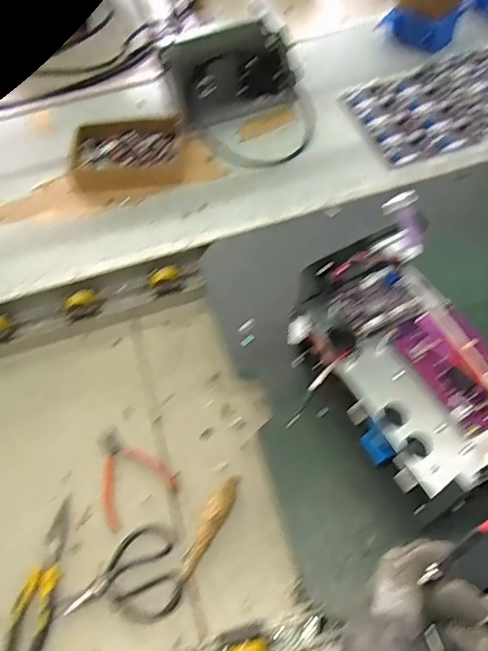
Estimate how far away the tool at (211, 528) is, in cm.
67.0
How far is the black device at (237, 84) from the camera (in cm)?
95.1
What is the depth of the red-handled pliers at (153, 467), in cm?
72.9
